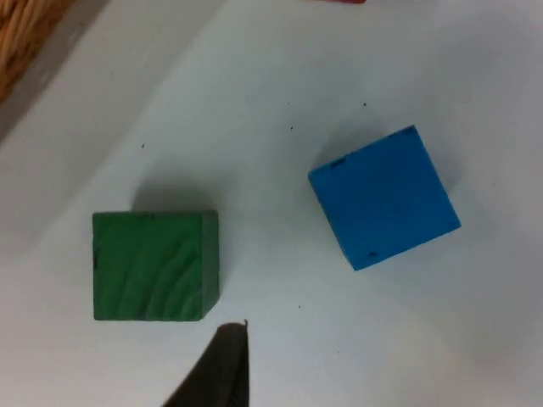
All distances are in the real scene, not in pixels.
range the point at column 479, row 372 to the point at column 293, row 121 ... 16.6 cm
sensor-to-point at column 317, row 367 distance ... 28.0 cm
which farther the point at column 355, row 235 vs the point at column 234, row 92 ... the point at column 234, row 92
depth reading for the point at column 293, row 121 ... 27.8 cm
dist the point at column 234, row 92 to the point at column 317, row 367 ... 15.5 cm
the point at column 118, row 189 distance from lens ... 28.3 cm
